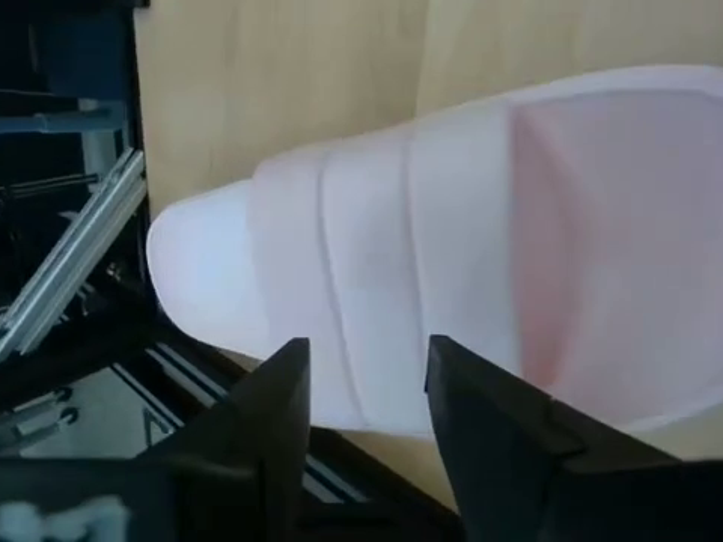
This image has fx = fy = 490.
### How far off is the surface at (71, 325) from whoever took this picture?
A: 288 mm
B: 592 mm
A

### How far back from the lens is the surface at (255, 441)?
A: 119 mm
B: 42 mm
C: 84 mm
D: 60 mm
D

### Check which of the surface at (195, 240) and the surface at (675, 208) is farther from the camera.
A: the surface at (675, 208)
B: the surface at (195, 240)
B

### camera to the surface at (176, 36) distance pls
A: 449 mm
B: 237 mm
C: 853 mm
B

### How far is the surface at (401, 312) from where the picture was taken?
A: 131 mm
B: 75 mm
A

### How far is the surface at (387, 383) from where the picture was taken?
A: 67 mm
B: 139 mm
B

